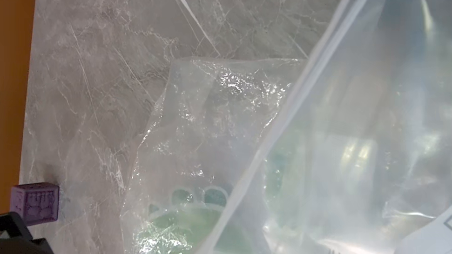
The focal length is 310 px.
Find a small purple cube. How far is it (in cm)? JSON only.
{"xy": [35, 202], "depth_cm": 50.5}
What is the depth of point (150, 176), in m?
0.392
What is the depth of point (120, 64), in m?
0.446
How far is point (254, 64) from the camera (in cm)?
30.7
